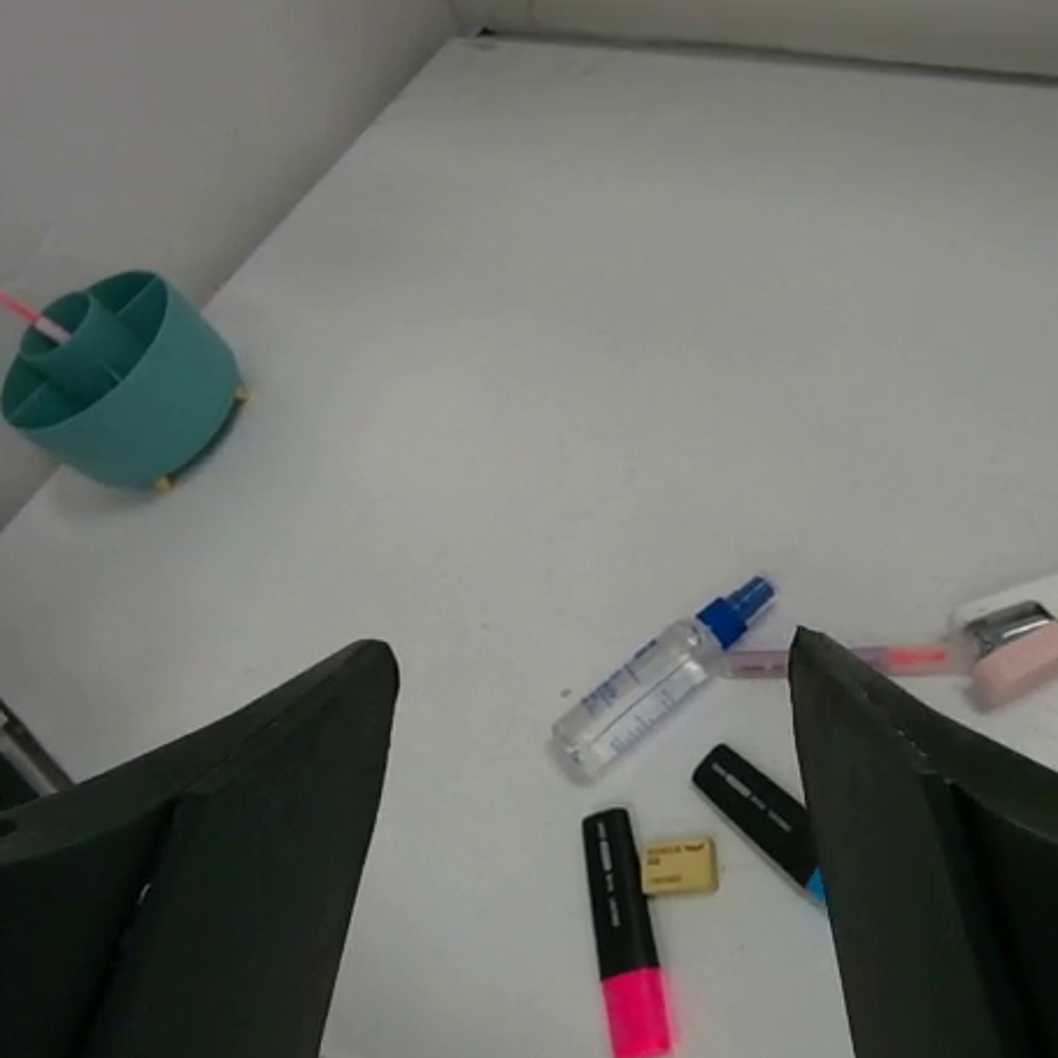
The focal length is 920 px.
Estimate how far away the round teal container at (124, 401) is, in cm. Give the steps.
Real size ≈ 13.6 cm
Edges: (59, 456), (189, 304)
Size in the image = √((189 - 59)² + (456 - 304)²) = 200 px
Distance = focal length · real size / size in the image = 920 · 13.6 / 200 = 62.6 cm
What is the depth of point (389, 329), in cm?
69.0
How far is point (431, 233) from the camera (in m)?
0.737
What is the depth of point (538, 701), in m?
0.487
